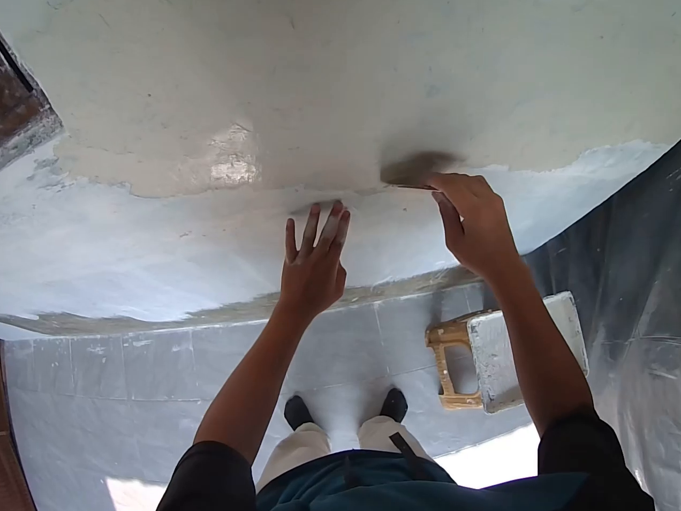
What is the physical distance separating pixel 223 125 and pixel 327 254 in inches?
9.32

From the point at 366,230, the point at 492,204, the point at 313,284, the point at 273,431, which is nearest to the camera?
the point at 492,204

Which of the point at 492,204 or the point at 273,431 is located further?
the point at 273,431

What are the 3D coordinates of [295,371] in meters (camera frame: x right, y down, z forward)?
(-0.184, 0.468, 1.267)

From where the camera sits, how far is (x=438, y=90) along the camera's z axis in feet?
0.832

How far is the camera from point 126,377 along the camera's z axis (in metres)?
1.248

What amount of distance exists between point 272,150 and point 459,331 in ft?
3.092

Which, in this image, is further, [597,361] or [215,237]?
[597,361]

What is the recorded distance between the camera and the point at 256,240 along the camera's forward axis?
508 millimetres

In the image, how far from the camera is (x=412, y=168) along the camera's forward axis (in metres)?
0.372

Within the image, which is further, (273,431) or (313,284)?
(273,431)

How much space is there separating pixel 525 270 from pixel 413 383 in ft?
3.451

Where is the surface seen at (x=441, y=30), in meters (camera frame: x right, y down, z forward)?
(0.071, -0.162, 0.189)

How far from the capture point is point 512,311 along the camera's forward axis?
0.319 m

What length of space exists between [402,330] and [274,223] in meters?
1.006

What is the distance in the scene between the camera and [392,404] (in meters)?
1.207

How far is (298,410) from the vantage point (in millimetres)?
1195

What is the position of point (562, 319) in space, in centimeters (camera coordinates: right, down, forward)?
(67.5, 20.6, 83.0)

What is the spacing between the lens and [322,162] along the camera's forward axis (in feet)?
1.128

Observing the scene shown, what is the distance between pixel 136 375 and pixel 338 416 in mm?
942

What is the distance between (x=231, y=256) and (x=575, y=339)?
95.9 cm

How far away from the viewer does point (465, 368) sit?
115.7cm

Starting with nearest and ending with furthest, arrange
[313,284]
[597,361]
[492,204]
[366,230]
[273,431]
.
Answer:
1. [492,204]
2. [313,284]
3. [366,230]
4. [597,361]
5. [273,431]
